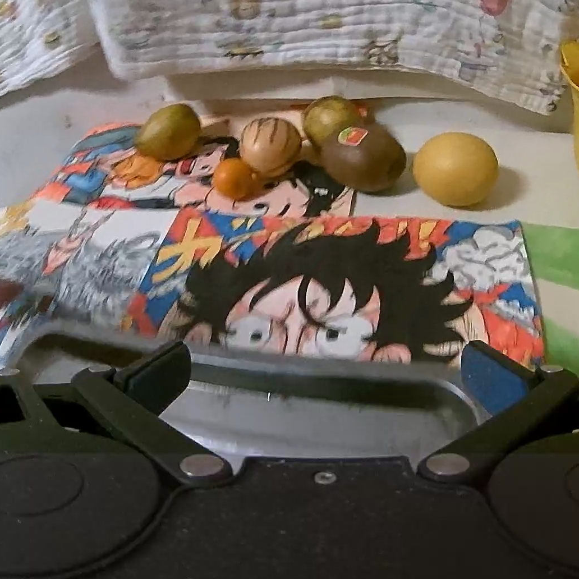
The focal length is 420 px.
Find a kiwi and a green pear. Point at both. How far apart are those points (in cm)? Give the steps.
Kiwi: at (364, 157), depth ≈ 30.3 cm
Green pear: at (168, 130), depth ≈ 38.0 cm
Offset across the image ≈ 18.9 cm
Depth offset = 38.0 − 30.3 = 7.7 cm
Total distance = √(offset across the image² + depth offset²) = √(18.9² + 7.7²) = 20.4 cm
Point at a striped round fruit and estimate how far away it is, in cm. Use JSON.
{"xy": [272, 147], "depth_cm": 33.5}
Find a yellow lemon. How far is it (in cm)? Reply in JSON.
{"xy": [456, 169], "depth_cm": 27.8}
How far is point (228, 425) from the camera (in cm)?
20.0
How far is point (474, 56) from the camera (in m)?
0.313
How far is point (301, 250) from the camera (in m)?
0.289
